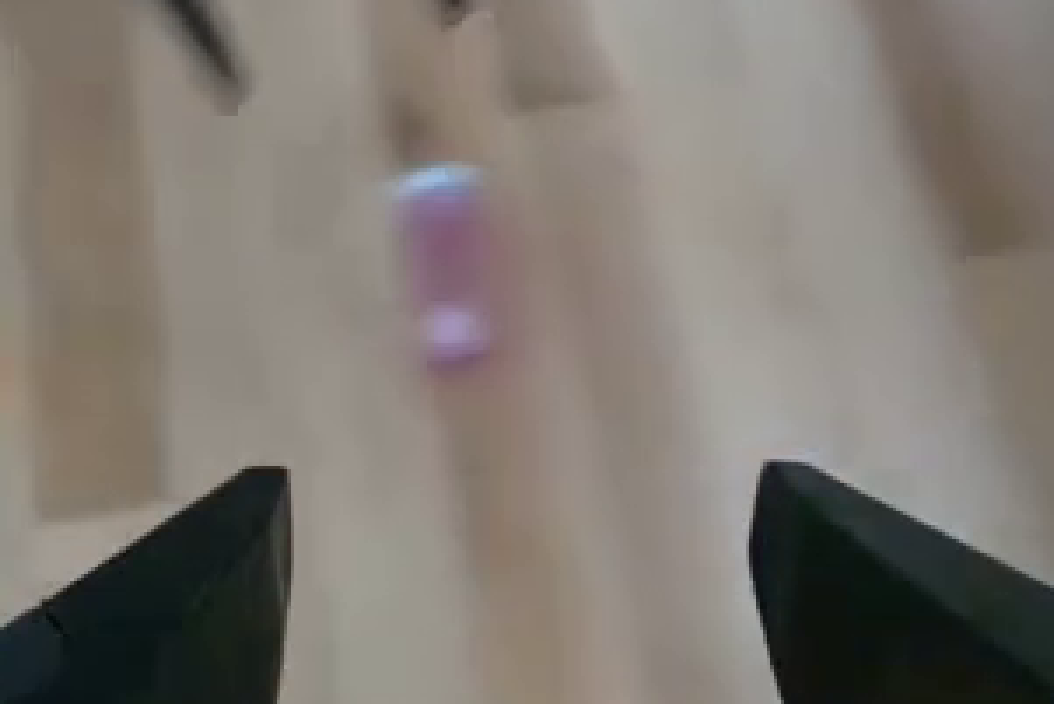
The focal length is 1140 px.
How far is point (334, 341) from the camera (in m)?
0.382
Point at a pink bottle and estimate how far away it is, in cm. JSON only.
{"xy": [442, 264], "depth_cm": 38.7}
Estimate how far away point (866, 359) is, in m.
0.362
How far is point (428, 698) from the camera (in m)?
0.341
